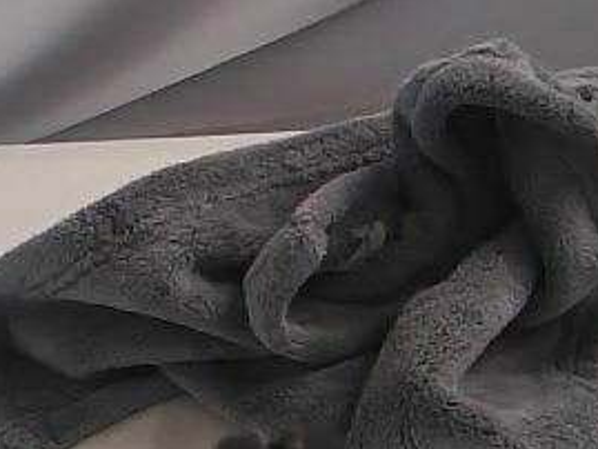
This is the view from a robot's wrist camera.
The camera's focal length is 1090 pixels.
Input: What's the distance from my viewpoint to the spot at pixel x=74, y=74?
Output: around 44.6 inches
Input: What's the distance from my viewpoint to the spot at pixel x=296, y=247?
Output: around 14.5 inches
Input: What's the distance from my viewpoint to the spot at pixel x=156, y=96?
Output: around 45.3 inches
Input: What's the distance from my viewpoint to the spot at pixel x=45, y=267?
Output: around 17.1 inches
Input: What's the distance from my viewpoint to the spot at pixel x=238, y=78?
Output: around 44.8 inches
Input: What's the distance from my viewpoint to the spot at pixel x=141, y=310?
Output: around 16.9 inches
